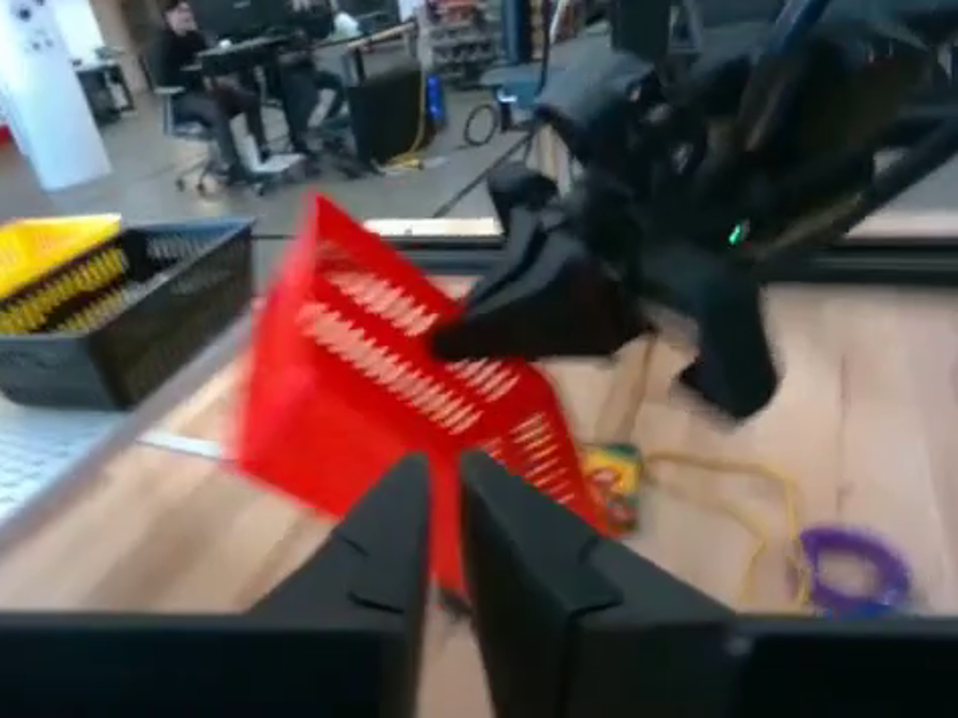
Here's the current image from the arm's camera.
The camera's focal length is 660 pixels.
### How far is it from the fingertips to the slotted red plastic basket at (401, 405)?
Close to 18.1 centimeters.

